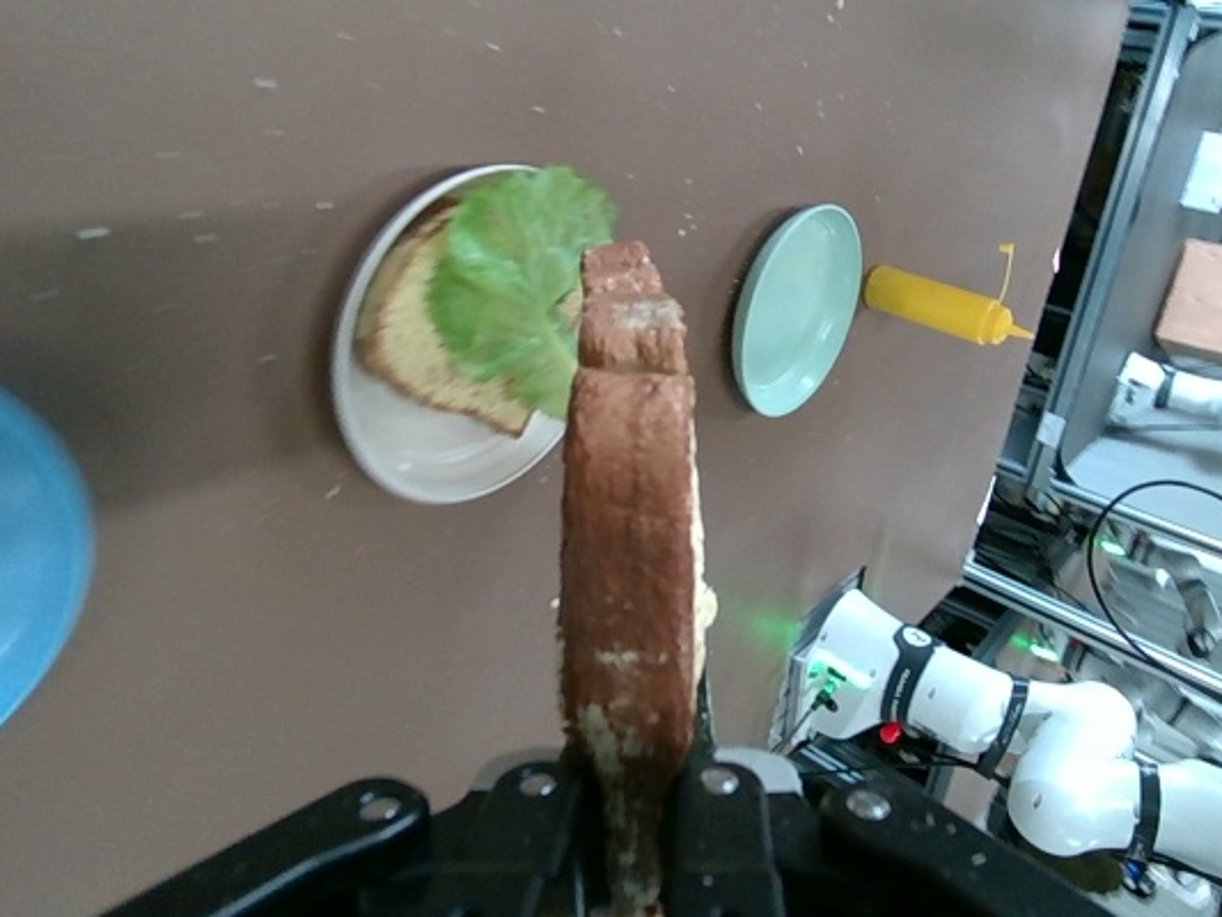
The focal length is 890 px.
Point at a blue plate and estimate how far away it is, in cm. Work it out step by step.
Location: (801, 292)
Edge pixels: (763, 414), (827, 206)
Size in pixels = sqrt((827 - 763)**2 + (414 - 206)**2) = 218 px
Physical size ~ 19.5 cm
Distance = focal length * physical size / size in pixels = 890 * 19.5 / 218 = 79.6 cm
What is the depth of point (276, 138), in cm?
39.6
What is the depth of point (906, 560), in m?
1.44
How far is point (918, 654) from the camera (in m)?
1.13
